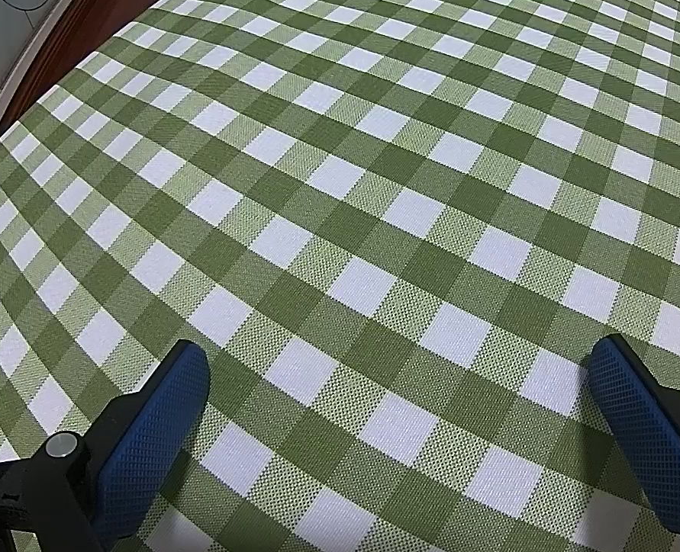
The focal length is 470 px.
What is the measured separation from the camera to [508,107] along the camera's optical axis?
0.156m

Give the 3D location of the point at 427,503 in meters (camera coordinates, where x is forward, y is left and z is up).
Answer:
(0.099, -0.019, -0.054)

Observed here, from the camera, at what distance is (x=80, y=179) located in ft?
0.532

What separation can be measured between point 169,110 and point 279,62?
51mm

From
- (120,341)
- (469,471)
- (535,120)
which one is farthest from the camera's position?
(535,120)

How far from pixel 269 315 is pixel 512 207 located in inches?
3.10

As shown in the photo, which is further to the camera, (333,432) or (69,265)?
(69,265)

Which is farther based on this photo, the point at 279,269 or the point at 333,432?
the point at 279,269

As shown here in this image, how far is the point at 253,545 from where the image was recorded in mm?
98

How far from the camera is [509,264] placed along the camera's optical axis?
126 mm

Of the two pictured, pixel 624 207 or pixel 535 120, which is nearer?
pixel 624 207

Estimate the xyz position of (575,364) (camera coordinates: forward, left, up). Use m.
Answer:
(0.109, -0.060, -0.025)

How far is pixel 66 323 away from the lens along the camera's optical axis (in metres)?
0.133

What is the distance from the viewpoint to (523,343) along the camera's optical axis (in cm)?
11.5

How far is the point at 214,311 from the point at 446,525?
0.083m

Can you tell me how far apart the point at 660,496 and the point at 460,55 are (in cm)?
17.4

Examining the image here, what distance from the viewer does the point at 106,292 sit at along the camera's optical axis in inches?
5.37

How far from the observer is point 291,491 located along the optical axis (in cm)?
10.4

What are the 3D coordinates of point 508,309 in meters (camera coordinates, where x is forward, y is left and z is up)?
(0.120, -0.045, -0.010)

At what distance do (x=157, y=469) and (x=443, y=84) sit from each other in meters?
0.159

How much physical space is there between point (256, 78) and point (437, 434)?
150 mm

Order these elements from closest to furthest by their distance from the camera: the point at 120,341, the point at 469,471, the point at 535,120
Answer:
the point at 469,471, the point at 120,341, the point at 535,120

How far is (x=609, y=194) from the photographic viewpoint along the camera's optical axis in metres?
0.133
